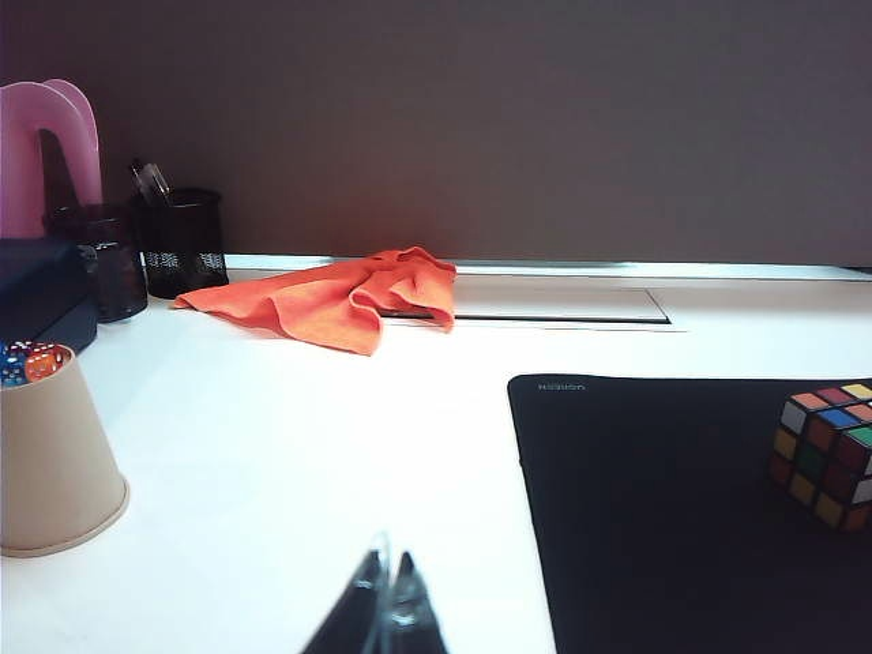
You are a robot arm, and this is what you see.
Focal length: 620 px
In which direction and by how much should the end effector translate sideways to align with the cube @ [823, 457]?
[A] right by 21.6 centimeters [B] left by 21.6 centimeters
[A]
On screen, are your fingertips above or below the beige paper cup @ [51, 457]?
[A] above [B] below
[B]
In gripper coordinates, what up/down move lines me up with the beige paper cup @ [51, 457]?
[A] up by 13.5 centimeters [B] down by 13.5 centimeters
[B]
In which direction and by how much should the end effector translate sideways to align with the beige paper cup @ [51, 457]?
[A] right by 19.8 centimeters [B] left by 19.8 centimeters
[B]
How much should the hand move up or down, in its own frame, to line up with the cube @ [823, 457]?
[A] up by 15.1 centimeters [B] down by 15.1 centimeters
[B]
